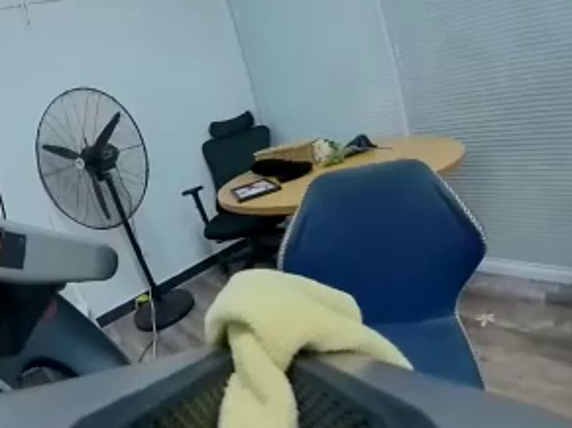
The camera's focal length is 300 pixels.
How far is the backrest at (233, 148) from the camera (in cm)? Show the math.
Real size ≈ 49.4 cm
Edges: (205, 159), (269, 135)
Apparent size = sqrt((269 - 205)^2 + (159 - 135)^2) = 68 px
Depth = focal length * real size / apparent size = 300 * 49.4 / 68 = 217.9 cm
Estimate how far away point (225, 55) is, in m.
2.131
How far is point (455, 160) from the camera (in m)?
0.804
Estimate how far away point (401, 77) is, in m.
1.300
